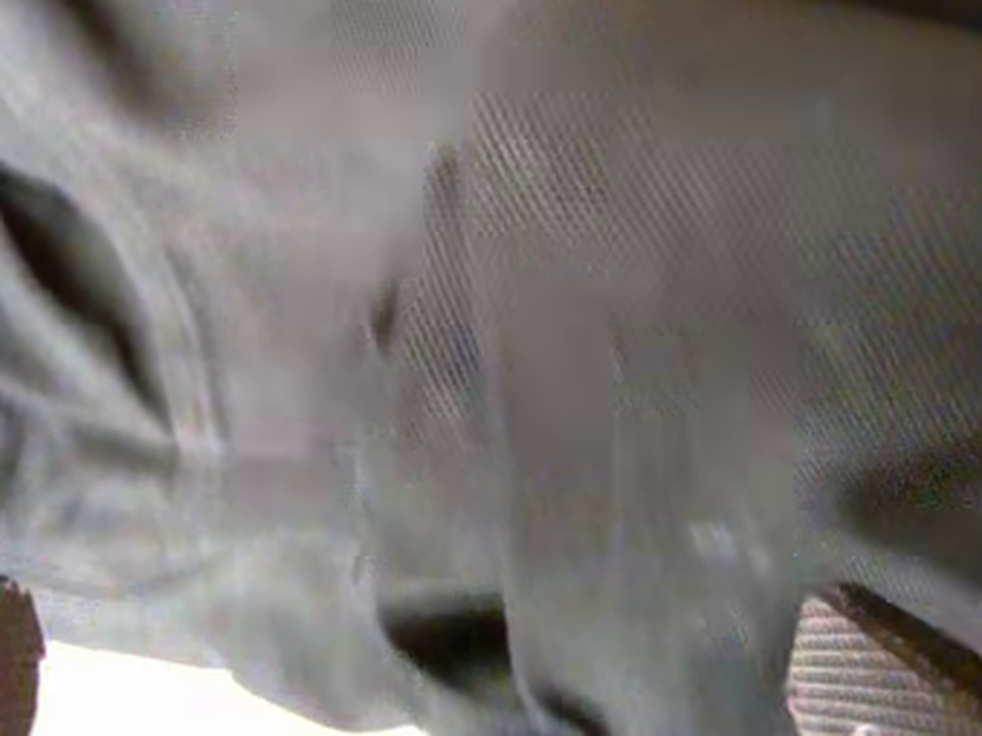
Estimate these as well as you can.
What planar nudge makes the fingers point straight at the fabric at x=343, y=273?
Left by 0.012m / up by 0.008m.
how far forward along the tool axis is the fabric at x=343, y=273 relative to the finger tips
Around 0.071m.
